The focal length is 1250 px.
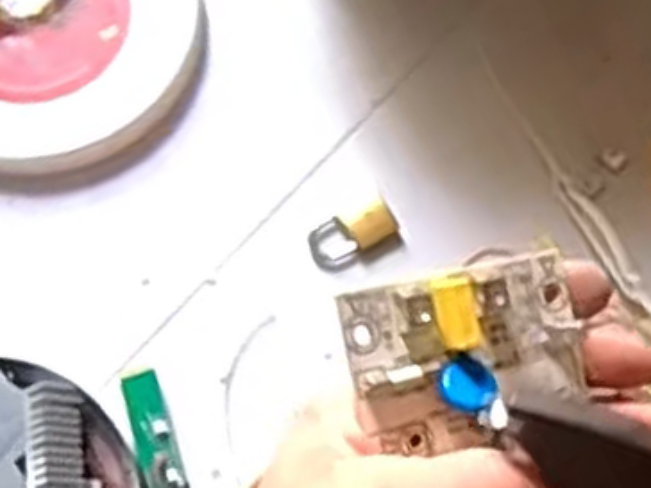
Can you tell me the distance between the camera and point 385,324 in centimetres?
33.0

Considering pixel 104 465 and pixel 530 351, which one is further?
pixel 104 465

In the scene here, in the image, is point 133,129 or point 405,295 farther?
point 133,129

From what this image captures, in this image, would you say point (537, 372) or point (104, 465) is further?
point (104, 465)

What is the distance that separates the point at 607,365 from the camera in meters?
0.35

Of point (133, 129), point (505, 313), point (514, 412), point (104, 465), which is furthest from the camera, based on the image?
point (133, 129)

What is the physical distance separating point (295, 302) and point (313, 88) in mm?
155

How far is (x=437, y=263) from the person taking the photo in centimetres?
82.5

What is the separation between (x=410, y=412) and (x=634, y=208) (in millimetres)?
544

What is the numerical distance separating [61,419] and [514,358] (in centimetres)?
47.5

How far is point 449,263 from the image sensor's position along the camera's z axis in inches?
32.42

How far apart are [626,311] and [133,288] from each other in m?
0.32

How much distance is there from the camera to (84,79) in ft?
2.82

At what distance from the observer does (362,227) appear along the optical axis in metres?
0.83

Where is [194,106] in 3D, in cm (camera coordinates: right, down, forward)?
(-9.1, -9.6, 88.0)

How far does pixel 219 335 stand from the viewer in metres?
0.81

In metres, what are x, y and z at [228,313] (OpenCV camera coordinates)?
(-0.064, 0.046, 0.817)

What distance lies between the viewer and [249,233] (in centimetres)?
83.7

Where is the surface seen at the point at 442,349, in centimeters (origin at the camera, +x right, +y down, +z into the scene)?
(3.1, 2.8, 33.4)

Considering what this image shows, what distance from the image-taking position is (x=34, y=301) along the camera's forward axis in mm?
804

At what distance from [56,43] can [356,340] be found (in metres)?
0.58

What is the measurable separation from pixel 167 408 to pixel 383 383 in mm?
482

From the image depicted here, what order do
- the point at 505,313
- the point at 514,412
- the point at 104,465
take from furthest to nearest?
1. the point at 104,465
2. the point at 505,313
3. the point at 514,412
